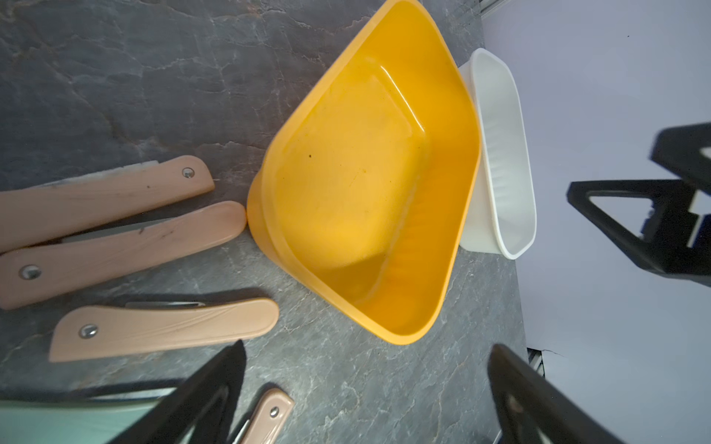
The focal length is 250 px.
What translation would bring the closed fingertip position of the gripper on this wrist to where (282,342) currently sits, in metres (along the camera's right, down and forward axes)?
(-0.054, 0.032, 0.083)

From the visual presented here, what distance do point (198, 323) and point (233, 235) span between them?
49 mm

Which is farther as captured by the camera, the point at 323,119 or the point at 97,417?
the point at 323,119

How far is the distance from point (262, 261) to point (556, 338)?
0.641 metres

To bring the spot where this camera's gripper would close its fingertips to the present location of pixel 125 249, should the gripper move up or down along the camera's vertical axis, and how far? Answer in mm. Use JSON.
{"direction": "up", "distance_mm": 36}

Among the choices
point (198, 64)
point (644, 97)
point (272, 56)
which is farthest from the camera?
point (644, 97)

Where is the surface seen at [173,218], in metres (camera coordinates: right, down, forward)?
(-0.102, 0.000, 0.137)

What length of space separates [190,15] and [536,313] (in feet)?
2.319

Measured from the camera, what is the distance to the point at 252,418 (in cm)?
15.7

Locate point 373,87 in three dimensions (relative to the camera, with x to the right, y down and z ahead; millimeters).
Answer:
(16, -129, 261)

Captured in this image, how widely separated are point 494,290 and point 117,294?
46.0cm

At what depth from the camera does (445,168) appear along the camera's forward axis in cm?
28.4

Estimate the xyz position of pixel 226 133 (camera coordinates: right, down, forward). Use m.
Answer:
(-0.088, -0.053, 0.166)

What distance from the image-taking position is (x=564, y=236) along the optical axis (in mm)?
499

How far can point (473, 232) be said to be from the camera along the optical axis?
327 mm

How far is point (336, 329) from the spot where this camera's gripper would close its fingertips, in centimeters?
12.0

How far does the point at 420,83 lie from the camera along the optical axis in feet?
0.865

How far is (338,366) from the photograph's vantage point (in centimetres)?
20.7

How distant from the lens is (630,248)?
176 millimetres

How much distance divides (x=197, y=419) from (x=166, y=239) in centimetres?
9.4

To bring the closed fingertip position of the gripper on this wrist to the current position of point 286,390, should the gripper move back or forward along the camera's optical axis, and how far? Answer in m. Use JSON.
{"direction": "forward", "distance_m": 0.081}

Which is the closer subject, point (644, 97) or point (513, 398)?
point (513, 398)

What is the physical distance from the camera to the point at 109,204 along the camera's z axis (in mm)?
120

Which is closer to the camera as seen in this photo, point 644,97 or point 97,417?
point 97,417

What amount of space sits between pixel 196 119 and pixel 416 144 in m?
0.225

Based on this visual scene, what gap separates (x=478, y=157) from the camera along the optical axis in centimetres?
26.3

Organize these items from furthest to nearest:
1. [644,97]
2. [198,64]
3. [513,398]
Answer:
1. [644,97]
2. [198,64]
3. [513,398]
